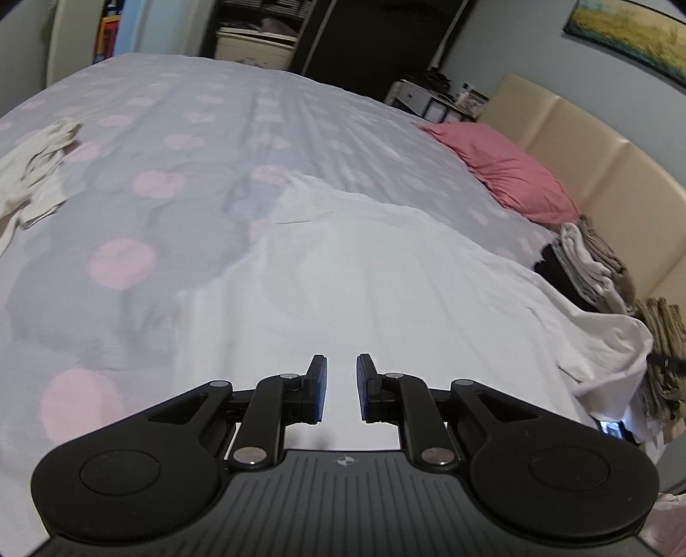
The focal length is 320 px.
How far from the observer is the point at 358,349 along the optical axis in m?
0.289

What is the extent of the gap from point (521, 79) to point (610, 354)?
5.230 ft

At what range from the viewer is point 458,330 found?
1.225 ft

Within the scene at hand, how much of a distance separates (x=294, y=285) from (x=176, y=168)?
0.855 ft

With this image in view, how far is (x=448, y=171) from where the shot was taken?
89.8cm

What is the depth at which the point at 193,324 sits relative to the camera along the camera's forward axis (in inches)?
9.67

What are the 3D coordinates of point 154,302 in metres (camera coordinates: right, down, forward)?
(-0.163, 0.013, 0.243)

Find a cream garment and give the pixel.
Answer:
(35, 167)

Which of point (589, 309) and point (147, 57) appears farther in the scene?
point (147, 57)

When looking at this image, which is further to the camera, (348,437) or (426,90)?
(426,90)

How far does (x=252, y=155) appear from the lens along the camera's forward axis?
488mm

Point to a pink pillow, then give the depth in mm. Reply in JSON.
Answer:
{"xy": [506, 171], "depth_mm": 974}

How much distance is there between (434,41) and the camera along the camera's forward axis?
182.2cm

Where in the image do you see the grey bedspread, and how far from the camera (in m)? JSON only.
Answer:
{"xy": [172, 140], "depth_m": 0.437}

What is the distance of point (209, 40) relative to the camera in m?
1.587

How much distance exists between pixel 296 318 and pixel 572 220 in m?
1.169

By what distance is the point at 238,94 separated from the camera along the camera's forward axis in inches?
28.12

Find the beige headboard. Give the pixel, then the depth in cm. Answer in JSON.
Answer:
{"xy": [601, 171], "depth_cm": 93.5}

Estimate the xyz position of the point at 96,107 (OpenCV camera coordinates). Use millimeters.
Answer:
(-519, -376, 441)

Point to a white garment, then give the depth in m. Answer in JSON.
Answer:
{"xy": [365, 277], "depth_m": 0.368}

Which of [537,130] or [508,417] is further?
[537,130]

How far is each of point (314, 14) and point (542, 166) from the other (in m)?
1.788
